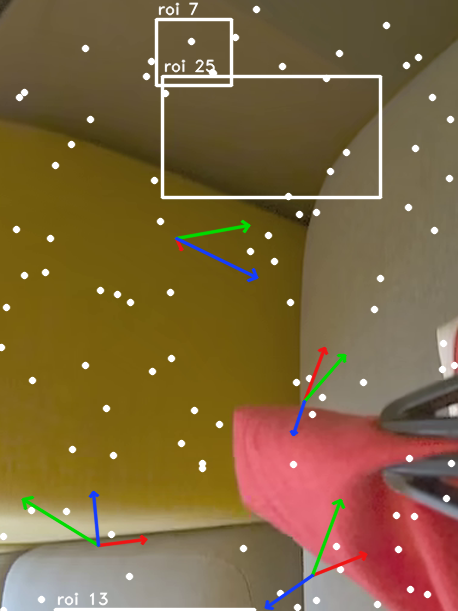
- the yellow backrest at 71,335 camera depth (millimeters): 497
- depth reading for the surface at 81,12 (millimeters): 465
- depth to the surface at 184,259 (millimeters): 553
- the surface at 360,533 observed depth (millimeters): 115
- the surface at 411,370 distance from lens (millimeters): 347
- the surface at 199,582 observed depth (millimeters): 585
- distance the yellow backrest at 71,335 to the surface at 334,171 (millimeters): 244
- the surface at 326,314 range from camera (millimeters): 464
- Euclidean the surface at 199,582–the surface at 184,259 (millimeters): 320
